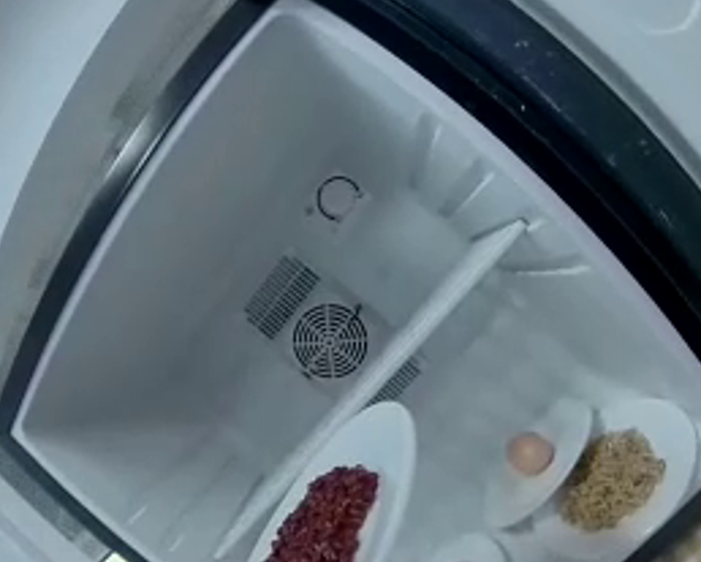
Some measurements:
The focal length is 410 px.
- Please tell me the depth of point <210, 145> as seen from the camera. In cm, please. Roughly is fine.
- approx. 27 centimeters
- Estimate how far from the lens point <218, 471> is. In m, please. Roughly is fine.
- approx. 0.39 meters
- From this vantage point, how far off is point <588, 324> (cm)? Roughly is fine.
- approx. 31 centimeters
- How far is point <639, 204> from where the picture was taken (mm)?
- approx. 173 millimeters
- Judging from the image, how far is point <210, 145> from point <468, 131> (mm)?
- approx. 162 millimeters
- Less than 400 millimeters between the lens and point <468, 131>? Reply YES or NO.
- YES
